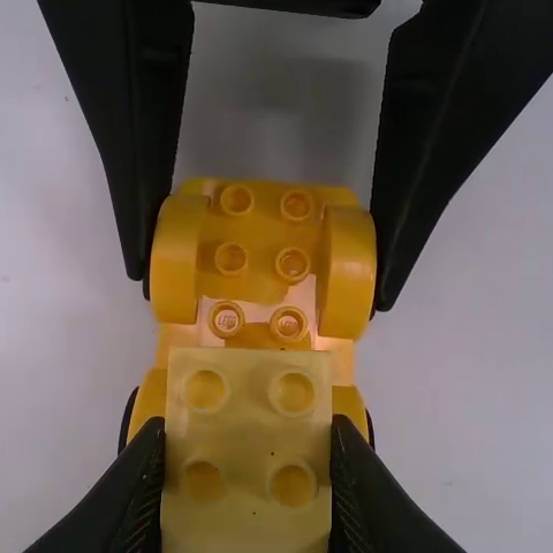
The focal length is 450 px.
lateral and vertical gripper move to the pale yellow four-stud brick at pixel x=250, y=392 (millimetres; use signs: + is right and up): [+2, +14]
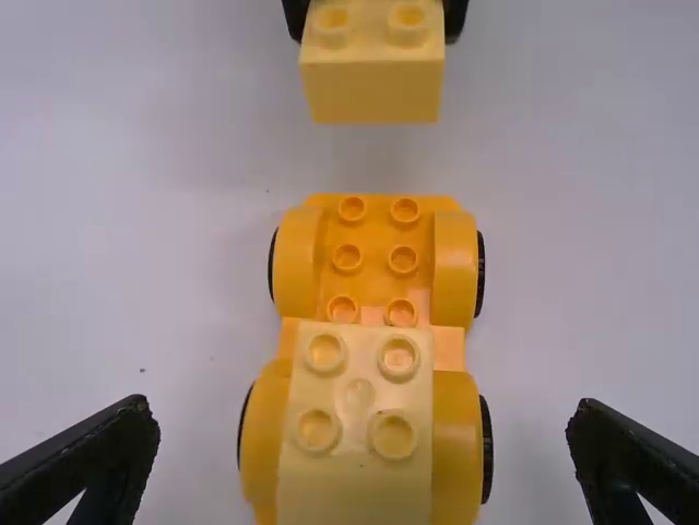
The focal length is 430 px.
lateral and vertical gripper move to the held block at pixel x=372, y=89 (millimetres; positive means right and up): [+3, +66]
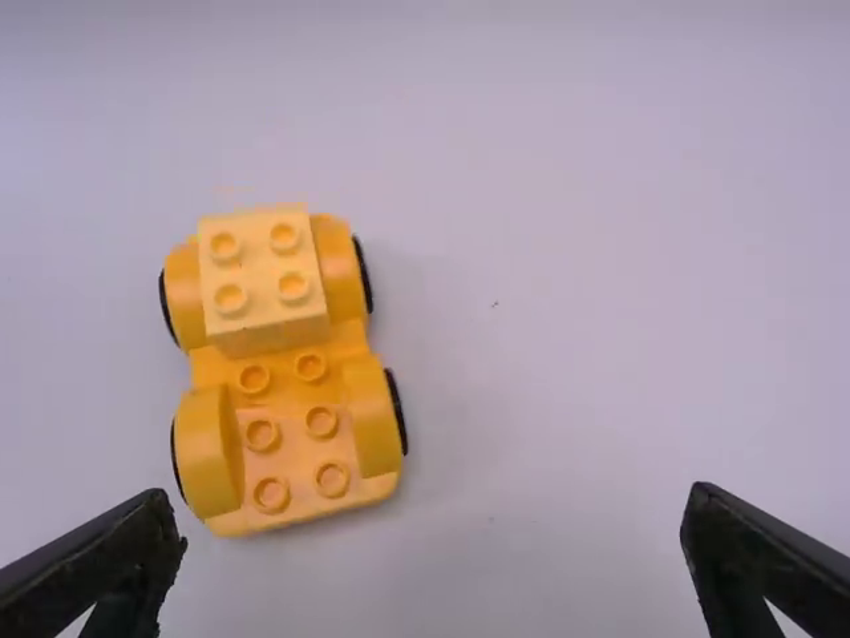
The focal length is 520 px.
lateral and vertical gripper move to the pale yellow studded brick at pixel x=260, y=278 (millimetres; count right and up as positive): [-46, +22]
